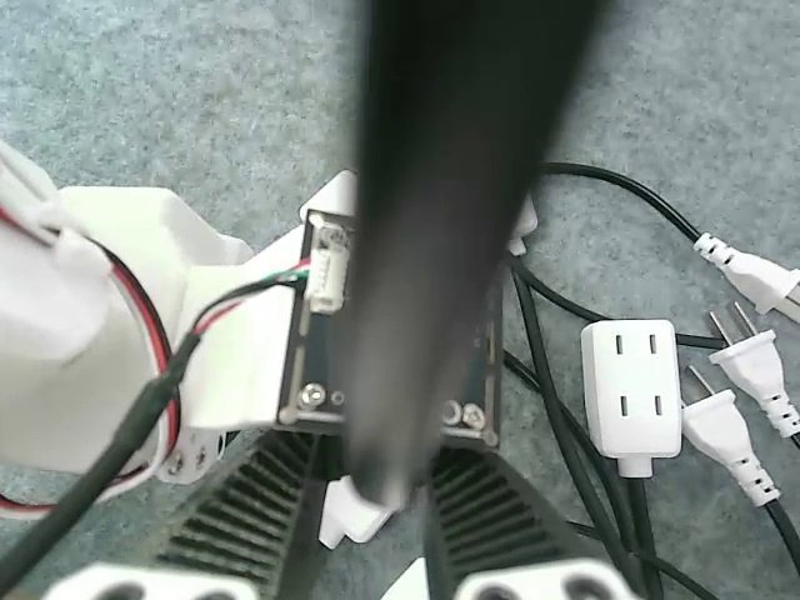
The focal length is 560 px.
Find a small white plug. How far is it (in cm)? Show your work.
Pixel: (715, 428)
Edges: (698, 449), (747, 426)
Size in pixels = sqrt((747 - 698)^2 + (449 - 426)^2) = 54 px
Real size ≈ 1.9 cm
Depth = focal length * real size / size in pixels = 560 * 1.9 / 54 = 19.7 cm
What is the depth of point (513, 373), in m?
0.230
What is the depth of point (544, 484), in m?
0.216
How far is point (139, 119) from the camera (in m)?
0.274
